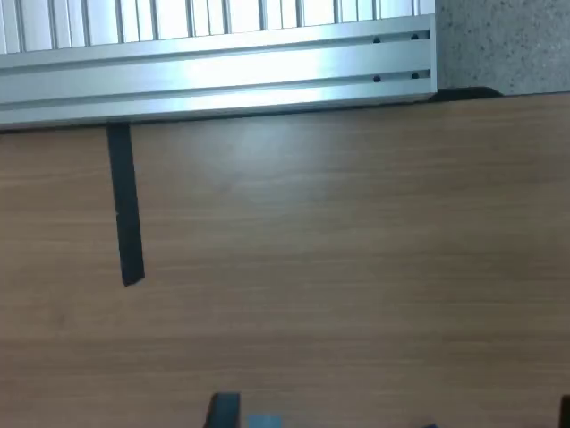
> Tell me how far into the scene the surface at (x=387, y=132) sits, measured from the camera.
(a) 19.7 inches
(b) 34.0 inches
(a) 19.7 inches
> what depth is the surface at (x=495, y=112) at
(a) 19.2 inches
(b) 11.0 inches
(a) 19.2 inches
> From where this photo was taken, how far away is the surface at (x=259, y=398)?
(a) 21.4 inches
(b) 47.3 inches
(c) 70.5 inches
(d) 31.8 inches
(a) 21.4 inches
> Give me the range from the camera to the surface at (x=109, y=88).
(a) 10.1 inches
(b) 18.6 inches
(b) 18.6 inches
